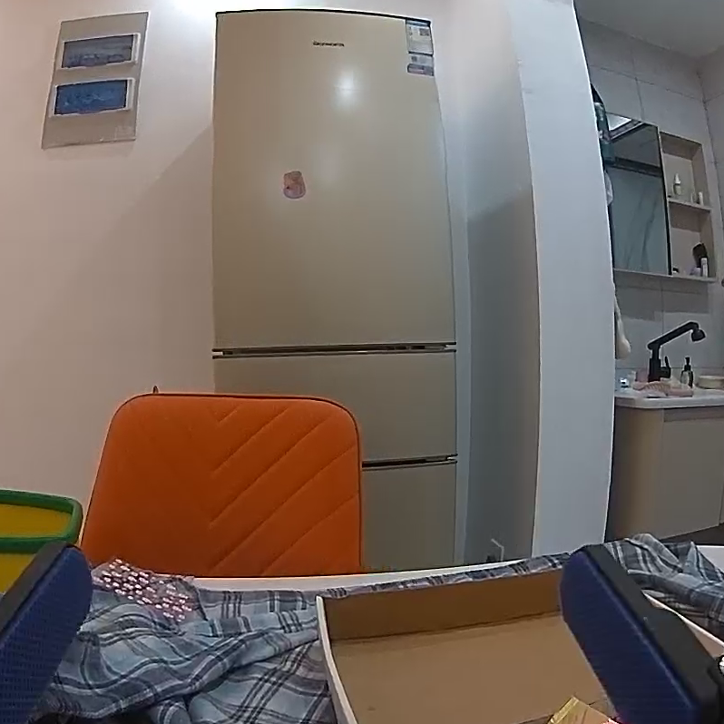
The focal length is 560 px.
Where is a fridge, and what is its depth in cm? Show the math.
Pixel: (334, 288)
Edge pixels: (213, 290), (456, 288)
Size in pixels = sqrt((456 - 213)^2 + (290 - 288)^2) = 243 px
Actual size ≈ 52.3 cm
Depth = focal length * actual size / size in pixels = 560 * 52.3 / 243 = 120.5 cm
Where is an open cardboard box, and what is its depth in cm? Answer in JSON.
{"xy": [452, 669], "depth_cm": 35.1}
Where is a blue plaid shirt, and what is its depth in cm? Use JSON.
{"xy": [180, 696], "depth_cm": 29.8}
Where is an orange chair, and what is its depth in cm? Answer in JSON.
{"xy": [225, 487], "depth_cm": 63.6}
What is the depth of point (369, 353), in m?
1.17
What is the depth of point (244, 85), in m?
1.11
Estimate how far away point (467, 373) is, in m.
1.75
